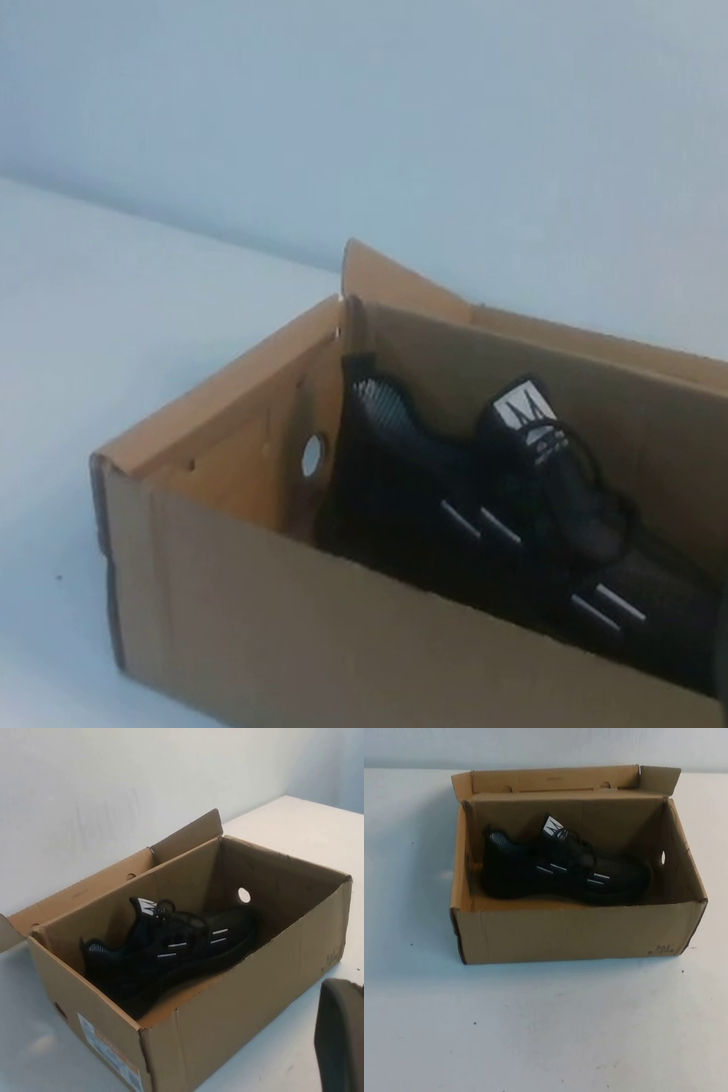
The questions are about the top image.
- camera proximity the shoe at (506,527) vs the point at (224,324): The shoe at (506,527)
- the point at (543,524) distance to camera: 528 millimetres
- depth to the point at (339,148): 914 millimetres
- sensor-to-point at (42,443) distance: 709 millimetres
